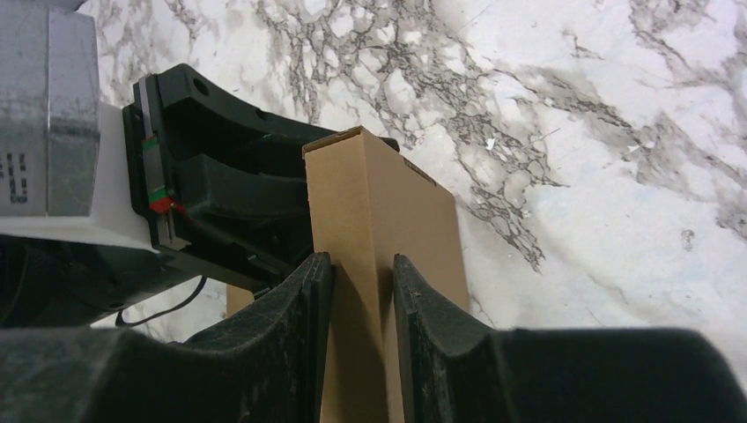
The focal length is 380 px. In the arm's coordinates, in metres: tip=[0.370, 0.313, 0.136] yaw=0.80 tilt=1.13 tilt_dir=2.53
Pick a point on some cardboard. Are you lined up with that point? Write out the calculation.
Cardboard: at (382, 209)
Spot straight below the gripper: (362, 262)
Error right in the picture ≈ 0.007 m
Error up in the picture ≈ 0.021 m
Picture right, in the arm's axes = (cos(yaw), sin(yaw)) = (cos(0.80), sin(0.80)) = (0.697, 0.717)
Picture up, in the arm's axes = (-sin(yaw), cos(yaw)) = (-0.717, 0.697)
Move = error right · picture right + error up · picture up = 0.007 · (0.697, 0.717) + 0.021 · (-0.717, 0.697) = (-0.010, 0.020) m
Target = tip + move = (0.370, 0.313) + (-0.010, 0.020) = (0.360, 0.333) m
Distance to move = √((-0.010)² + 0.020²) = 0.022 m
Lined up (within 0.02 m)? 0.022 ≥ 0.02, so no
